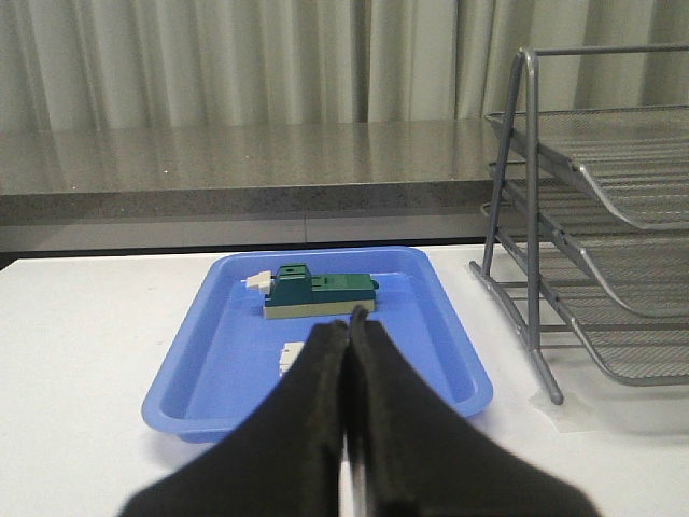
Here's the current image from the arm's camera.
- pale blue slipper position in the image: Pale blue slipper not visible.
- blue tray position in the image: (215, 357)
